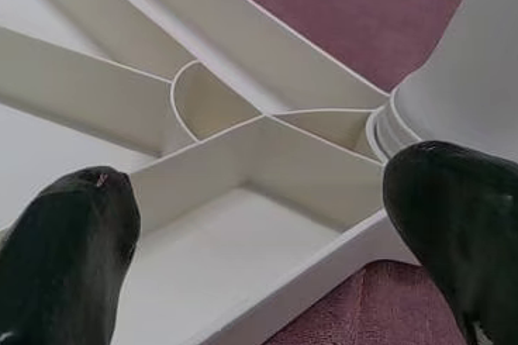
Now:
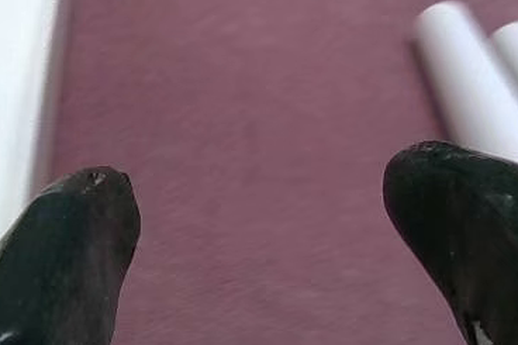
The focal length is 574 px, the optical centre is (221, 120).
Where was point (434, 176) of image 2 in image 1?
on the gripper
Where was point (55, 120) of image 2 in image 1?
hidden
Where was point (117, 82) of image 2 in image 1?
hidden
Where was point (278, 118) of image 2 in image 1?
hidden
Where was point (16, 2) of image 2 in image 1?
hidden
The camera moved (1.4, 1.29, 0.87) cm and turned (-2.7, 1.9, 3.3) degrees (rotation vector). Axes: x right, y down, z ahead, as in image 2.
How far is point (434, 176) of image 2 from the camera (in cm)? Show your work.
Same point in image 1: it moves with the camera, so can't triangulate
Estimated depth ≈ 8.9 cm
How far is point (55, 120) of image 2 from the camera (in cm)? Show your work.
Same point in image 1: hidden, so can't triangulate
Estimated depth ≈ 23.1 cm
